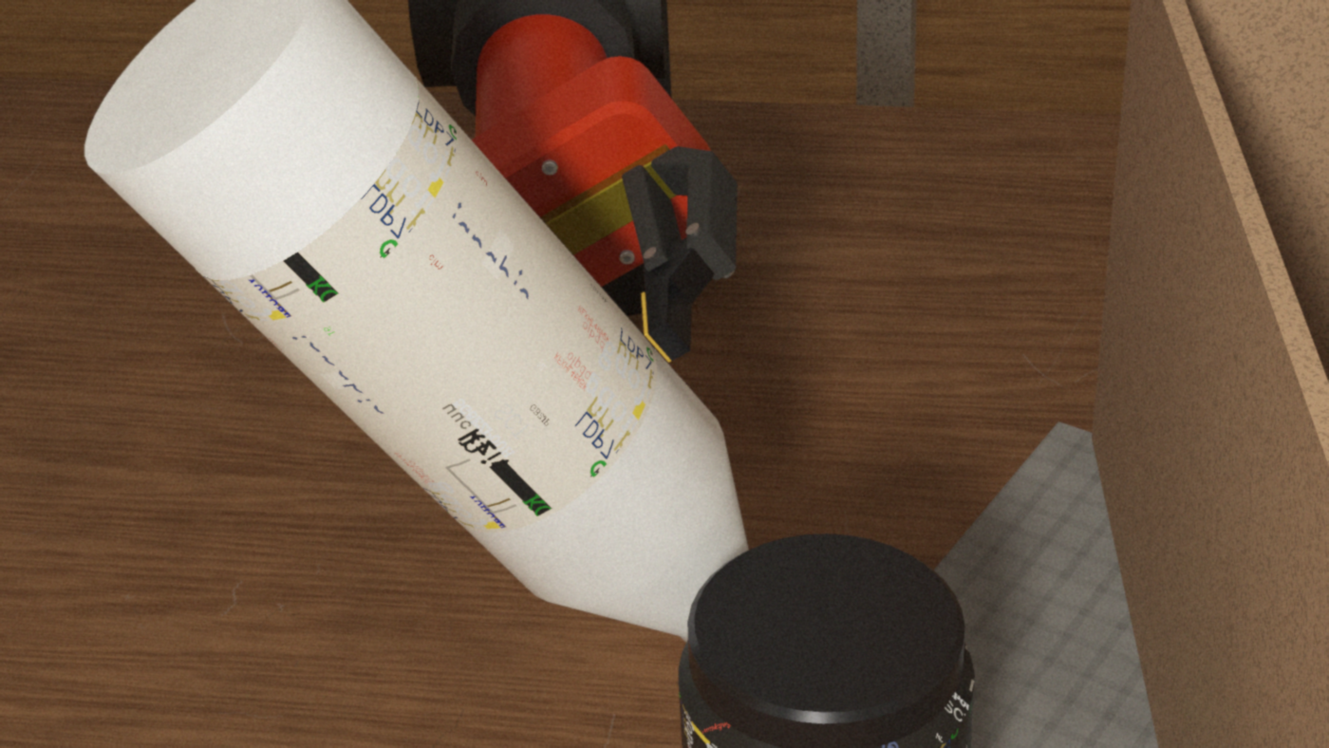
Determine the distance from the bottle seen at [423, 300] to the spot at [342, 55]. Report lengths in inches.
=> 2.6 inches
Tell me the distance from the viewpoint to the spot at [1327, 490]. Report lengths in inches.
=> 19.6 inches
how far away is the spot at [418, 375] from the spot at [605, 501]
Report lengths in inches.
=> 2.7 inches
